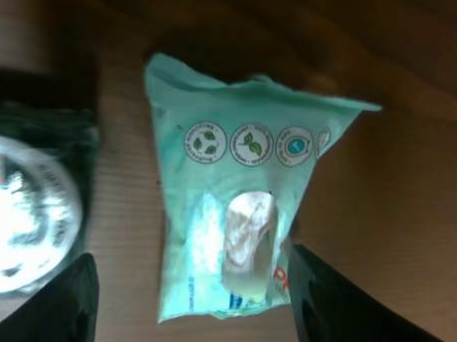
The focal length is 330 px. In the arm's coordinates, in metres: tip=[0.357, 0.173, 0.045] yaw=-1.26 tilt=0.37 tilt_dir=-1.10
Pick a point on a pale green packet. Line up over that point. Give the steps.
Pale green packet: pixel (245, 134)
Spot straight below the gripper: (141, 198)
Error right in the image ≈ 0.036 m
Error up in the image ≈ 0.030 m
Image right, in the arm's axes = (cos(yaw), sin(yaw)) = (cos(-1.26), sin(-1.26)) = (0.306, -0.952)
Image up, in the arm's axes = (-sin(yaw), cos(yaw)) = (0.952, 0.306)
Move = error right × image right + error up × image up = 0.036 × (0.306, -0.952) + 0.030 × (0.952, 0.306) = (0.040, -0.025) m
New position = tip + move = (0.357, 0.173) + (0.040, -0.025) = (0.397, 0.148) m
Length of the move = √(0.040² + (-0.025)²) = 0.047 m
Lined up to begin with (within 0.02 m)? 0.047 ≥ 0.02, so no
